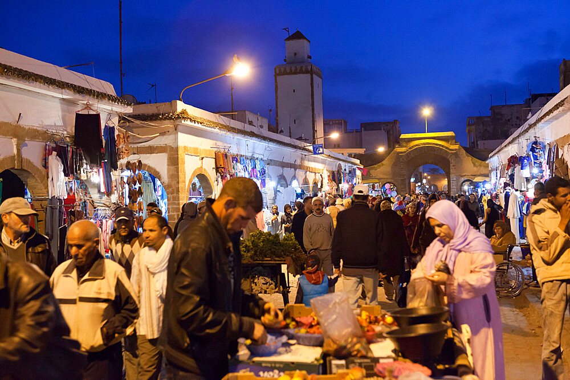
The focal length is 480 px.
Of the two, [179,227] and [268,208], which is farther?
[268,208]

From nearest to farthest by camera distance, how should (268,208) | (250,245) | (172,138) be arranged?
(250,245) → (172,138) → (268,208)

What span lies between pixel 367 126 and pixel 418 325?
58766 millimetres

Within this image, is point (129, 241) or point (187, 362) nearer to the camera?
point (187, 362)

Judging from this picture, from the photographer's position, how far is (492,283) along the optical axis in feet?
11.0

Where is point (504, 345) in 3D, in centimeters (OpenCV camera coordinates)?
(286, 203, 623)

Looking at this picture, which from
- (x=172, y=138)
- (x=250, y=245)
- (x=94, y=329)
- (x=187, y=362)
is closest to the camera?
(x=187, y=362)

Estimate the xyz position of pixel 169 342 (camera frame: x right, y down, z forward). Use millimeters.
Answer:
(-614, 809, 2543)

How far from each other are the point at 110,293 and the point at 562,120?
1115 cm

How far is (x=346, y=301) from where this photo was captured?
117 inches

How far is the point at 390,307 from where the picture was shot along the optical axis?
8.01m

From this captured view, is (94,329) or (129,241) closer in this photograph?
(94,329)

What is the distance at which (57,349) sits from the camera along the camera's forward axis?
6.95 feet

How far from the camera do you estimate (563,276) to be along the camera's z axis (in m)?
4.32

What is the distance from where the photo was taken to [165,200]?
12844 mm

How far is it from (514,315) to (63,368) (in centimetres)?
739

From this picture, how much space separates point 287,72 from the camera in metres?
42.0

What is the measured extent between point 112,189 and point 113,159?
638 mm

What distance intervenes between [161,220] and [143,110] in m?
8.84

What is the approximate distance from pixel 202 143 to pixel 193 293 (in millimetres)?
11571

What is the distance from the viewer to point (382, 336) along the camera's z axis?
3.04m

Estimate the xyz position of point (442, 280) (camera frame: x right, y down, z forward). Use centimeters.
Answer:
(105, 60, 319)

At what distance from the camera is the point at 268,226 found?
1841 cm
